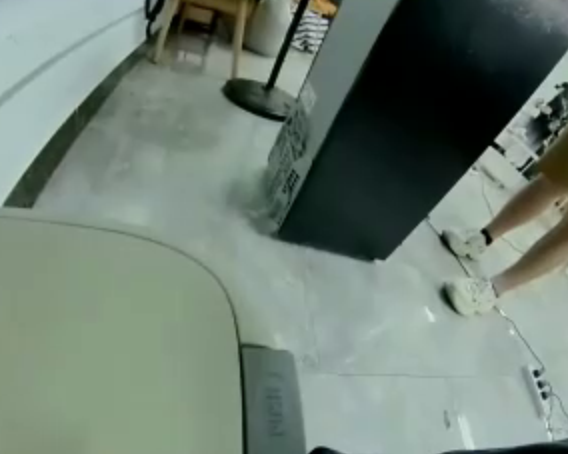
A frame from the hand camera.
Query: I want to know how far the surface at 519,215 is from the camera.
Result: 113.5 centimetres
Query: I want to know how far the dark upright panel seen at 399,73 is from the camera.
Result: 55.6 centimetres
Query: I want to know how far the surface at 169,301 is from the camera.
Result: 12.6 centimetres
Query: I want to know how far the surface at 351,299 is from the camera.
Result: 79.5 centimetres
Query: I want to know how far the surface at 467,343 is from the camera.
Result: 86.9 centimetres
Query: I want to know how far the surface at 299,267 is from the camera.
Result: 80.5 centimetres
